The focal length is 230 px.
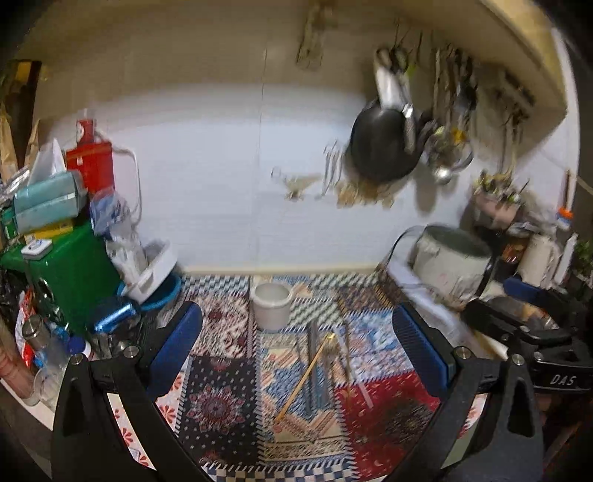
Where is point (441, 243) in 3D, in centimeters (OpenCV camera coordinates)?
(41.6, 1.4, 55.9)

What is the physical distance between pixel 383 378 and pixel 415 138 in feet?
1.882

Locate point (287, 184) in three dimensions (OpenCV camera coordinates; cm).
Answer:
(-2.4, -14.0, 57.5)

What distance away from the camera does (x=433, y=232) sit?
627 millimetres

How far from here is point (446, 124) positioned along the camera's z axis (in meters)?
0.469

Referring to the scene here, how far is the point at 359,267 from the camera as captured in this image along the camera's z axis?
0.719 metres

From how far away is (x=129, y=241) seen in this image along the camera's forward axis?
1.349ft

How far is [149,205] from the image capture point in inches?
20.67

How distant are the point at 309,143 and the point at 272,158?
0.336ft

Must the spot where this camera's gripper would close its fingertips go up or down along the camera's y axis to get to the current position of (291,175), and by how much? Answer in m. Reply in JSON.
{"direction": "up", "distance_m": 0.197}

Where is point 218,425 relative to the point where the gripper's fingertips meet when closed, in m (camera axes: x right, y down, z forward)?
(-0.131, 0.277, 0.137)

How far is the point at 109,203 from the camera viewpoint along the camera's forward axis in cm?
38.8

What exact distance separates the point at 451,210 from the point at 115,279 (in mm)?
1085

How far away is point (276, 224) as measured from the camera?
0.616 metres

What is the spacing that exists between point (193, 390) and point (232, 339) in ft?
0.507

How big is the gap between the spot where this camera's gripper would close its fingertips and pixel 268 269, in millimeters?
548

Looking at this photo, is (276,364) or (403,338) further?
(276,364)

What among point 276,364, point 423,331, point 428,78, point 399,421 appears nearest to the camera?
point 423,331

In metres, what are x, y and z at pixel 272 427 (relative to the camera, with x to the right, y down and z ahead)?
(-0.041, 0.314, 0.281)

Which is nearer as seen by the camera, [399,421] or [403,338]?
[403,338]

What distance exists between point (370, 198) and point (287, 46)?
0.481 m

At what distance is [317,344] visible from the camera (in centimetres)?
46.6

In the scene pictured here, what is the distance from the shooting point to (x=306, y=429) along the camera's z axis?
0.281 m

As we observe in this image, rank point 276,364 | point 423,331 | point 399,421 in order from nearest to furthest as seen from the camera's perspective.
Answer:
point 423,331 < point 399,421 < point 276,364

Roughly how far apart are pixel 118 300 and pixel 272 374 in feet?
1.254

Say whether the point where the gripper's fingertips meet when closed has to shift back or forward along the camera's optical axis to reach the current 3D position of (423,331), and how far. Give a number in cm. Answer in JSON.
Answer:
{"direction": "back", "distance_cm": 4.7}

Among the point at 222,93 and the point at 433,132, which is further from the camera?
the point at 433,132
